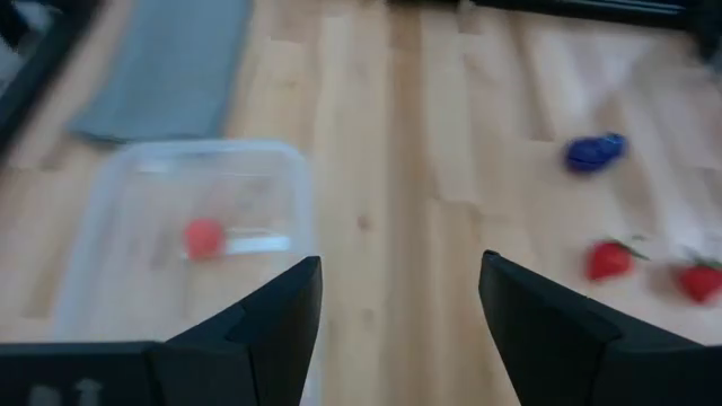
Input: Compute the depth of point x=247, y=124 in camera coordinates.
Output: 34.3 cm
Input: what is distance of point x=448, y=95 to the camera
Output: 38.8 cm
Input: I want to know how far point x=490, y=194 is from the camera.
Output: 33.2 cm
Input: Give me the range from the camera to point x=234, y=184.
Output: 31.2 cm
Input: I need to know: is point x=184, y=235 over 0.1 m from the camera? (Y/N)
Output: Y
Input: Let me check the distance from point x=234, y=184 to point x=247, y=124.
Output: 6.6 cm
